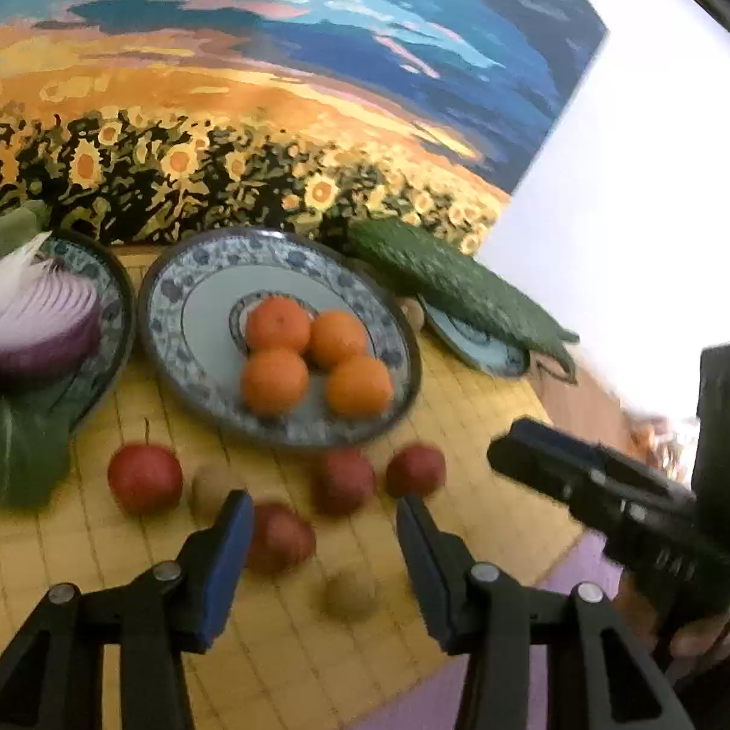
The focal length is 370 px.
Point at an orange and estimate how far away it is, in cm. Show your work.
Position in the image: (275, 379)
Edges: (241, 382), (308, 382)
Apparent size = 308 − 241 = 67 px
Actual size ≈ 3.1 cm
Distance = focal length × actual size ÷ apparent size = 370 × 3.1 ÷ 67 = 17.1 cm
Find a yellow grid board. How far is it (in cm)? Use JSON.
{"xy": [289, 675], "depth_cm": 12.5}
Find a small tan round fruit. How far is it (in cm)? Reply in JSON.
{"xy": [215, 479], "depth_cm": 14.0}
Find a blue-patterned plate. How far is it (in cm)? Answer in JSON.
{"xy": [198, 292], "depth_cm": 20.7}
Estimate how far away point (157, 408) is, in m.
0.166
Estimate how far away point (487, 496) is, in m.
0.223
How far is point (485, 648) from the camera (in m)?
0.051
